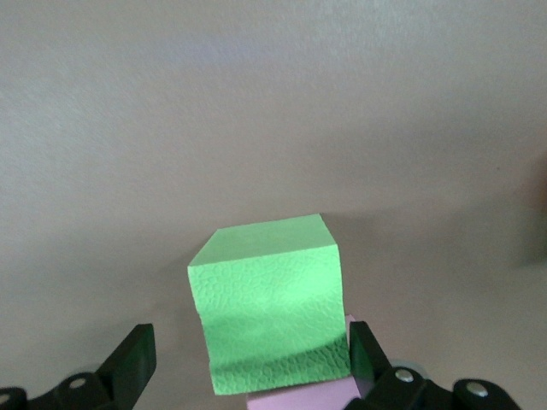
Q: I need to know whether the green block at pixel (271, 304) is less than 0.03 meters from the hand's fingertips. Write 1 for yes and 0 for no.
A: 0
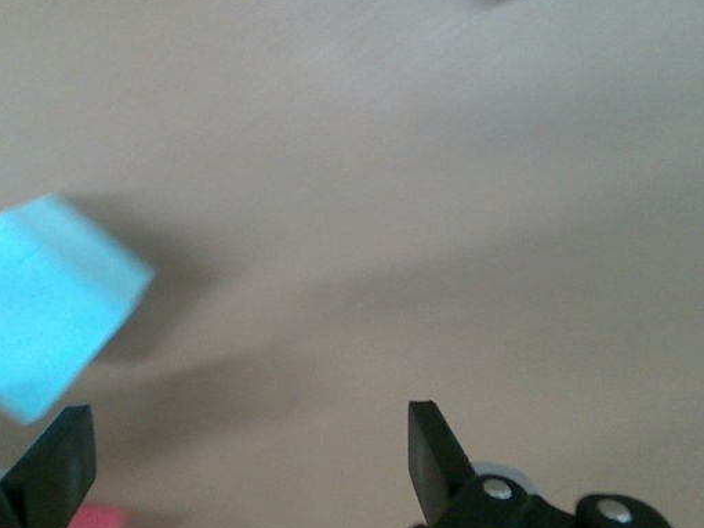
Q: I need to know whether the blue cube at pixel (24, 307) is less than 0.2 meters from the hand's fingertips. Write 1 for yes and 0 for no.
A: 1
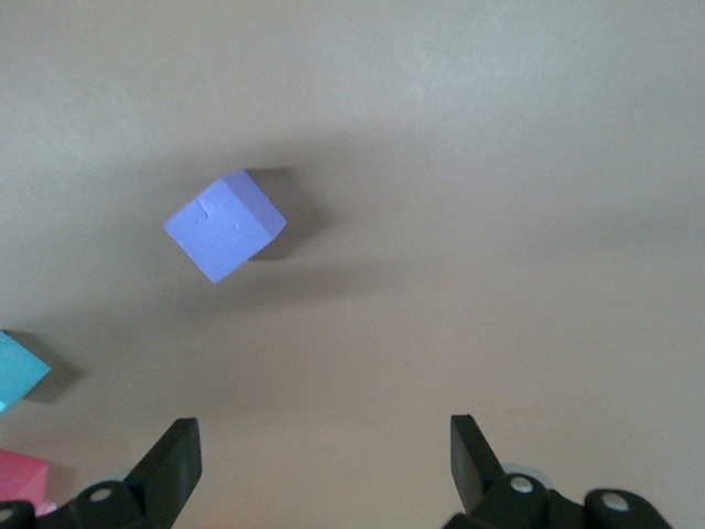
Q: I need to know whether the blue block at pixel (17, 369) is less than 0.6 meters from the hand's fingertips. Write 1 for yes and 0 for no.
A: 1
